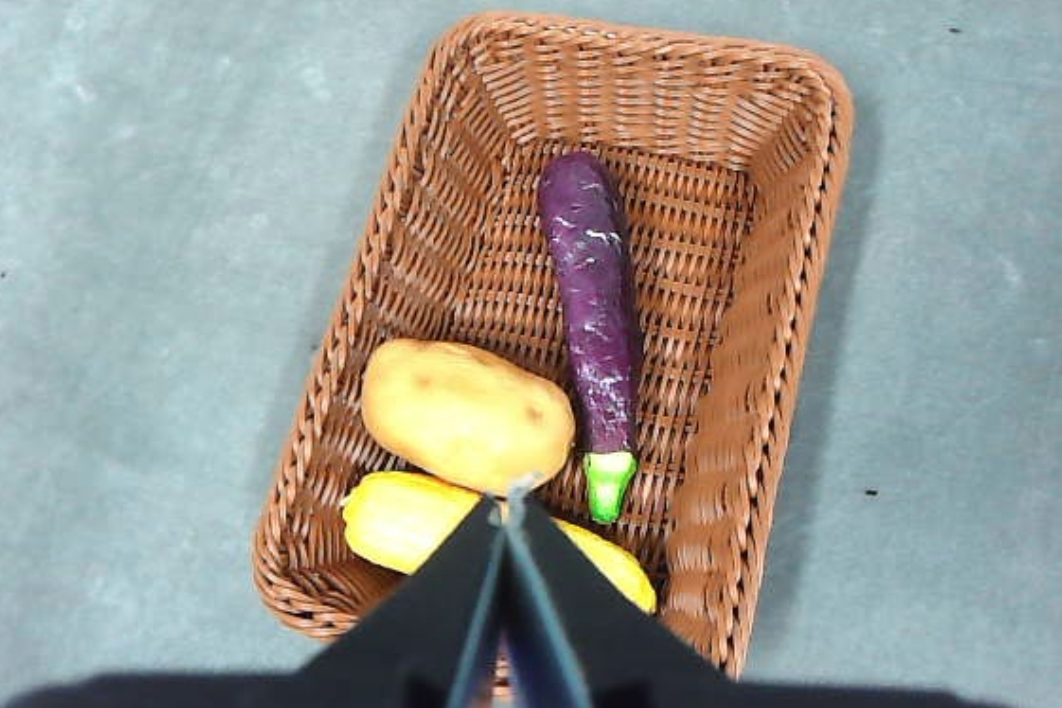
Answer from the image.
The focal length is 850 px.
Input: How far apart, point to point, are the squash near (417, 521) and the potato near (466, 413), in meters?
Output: 0.049 m
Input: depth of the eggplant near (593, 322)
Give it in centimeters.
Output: 37.1 cm
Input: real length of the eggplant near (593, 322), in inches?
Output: 6.1 in
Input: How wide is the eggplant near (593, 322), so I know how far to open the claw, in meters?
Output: 0.033 m
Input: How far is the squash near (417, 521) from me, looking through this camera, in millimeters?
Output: 348 mm
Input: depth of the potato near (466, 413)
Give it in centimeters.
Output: 34.2 cm
